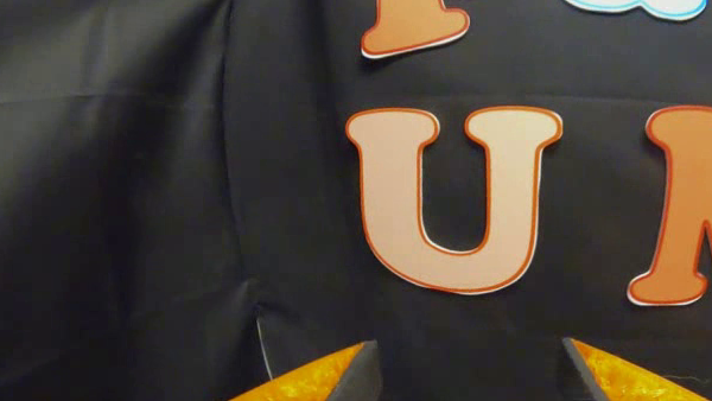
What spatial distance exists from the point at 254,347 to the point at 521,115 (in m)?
0.70

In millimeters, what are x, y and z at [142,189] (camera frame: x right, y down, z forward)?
(-350, -17, 545)

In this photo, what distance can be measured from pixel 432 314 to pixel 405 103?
344 mm

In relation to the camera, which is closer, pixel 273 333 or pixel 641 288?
pixel 641 288

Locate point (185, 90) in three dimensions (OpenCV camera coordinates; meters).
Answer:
(-0.317, -0.209, 0.607)

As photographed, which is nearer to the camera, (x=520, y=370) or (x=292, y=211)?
(x=520, y=370)

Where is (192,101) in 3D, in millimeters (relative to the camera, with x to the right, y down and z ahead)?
(-305, -191, 622)

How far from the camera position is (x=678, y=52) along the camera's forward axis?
0.30 m

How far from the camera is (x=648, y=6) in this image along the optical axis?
0.31 metres

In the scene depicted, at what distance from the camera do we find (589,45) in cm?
36.5

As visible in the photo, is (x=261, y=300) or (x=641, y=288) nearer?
(x=641, y=288)

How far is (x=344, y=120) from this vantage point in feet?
1.85

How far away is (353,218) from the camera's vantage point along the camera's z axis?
592 mm

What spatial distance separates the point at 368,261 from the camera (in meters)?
0.58

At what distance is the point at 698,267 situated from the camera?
322 millimetres

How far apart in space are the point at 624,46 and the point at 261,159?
59.0 cm

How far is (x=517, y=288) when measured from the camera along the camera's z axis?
450 millimetres

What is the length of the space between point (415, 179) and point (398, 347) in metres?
0.31

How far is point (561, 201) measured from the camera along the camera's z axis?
1.333 ft

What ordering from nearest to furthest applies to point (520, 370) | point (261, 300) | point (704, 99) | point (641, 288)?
point (704, 99)
point (641, 288)
point (520, 370)
point (261, 300)

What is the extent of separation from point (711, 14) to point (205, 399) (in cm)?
107.7

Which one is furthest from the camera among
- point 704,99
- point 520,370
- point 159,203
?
point 159,203

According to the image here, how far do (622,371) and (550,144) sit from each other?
0.38 metres
